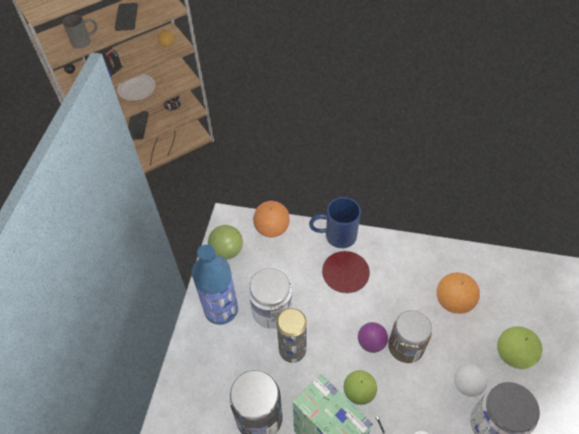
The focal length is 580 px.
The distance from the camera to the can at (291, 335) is 991 millimeters.
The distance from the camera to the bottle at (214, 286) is 1016 millimeters.
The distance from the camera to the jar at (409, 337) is 1023 millimeters.
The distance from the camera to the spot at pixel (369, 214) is 2312 millimeters.
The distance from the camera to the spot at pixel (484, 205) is 2328 millimeters.
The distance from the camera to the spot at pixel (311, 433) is 926 millimeters.
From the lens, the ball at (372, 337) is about 1069 millimeters away.
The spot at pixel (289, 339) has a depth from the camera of 1003 millimeters.
